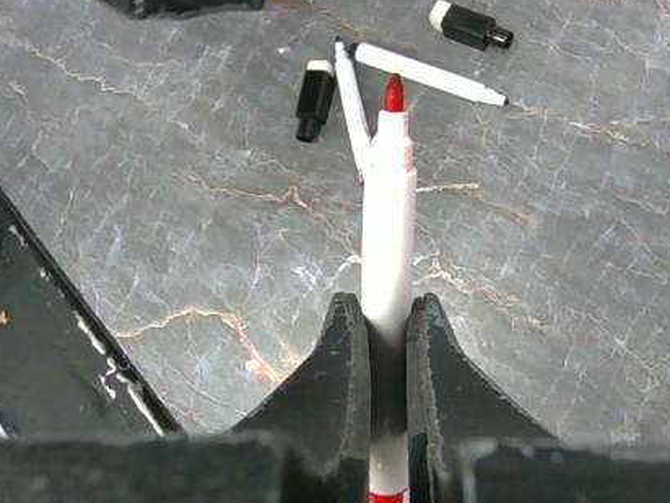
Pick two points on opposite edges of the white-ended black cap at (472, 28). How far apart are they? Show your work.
Real size ≈ 4.1 cm
Opposite edges: (432, 13), (510, 43)
Size in pixels = √((510 − 432)² + (43 − 13)²) = 84 px
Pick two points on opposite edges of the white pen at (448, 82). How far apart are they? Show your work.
Real size ≈ 8.1 cm
Opposite edges: (351, 49), (507, 102)
Size in pixels = √((507 − 351)² + (102 − 49)²) = 165 px
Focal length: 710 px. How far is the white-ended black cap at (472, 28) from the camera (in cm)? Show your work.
Depth = focal length × real size ÷ size in pixels = 710 × 4.1 ÷ 84 = 34.7 cm
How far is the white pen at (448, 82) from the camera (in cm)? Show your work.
Depth = focal length × real size ÷ size in pixels = 710 × 8.1 ÷ 165 = 34.9 cm
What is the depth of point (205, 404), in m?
0.314
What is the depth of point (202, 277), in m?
0.334
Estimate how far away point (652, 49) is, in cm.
31.0
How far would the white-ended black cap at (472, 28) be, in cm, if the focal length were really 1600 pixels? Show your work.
Depth = focal length × real size ÷ size in pixels = 1600 × 4.1 ÷ 84 = 78.1 cm
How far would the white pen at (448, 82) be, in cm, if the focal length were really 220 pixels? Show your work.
Depth = focal length × real size ÷ size in pixels = 220 × 8.1 ÷ 165 = 10.8 cm
